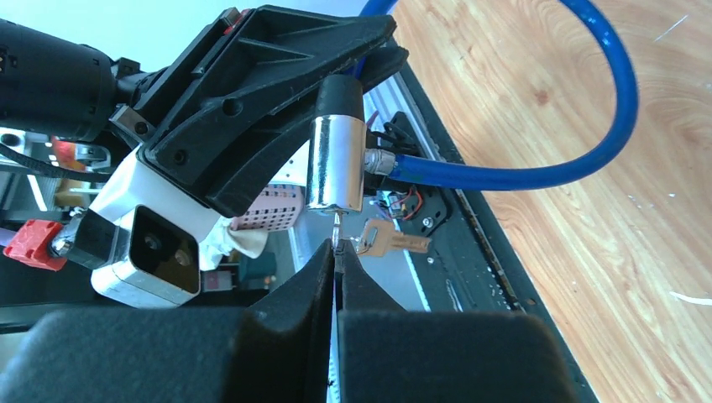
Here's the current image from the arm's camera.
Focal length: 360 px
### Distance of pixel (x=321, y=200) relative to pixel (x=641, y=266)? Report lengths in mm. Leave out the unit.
275

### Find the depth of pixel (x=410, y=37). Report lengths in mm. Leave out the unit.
564

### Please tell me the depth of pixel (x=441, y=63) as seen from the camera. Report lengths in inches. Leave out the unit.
19.5

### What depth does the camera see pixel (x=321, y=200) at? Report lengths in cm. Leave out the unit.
13.7

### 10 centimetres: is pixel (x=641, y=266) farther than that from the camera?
Yep

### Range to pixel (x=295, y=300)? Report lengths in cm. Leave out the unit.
8.3

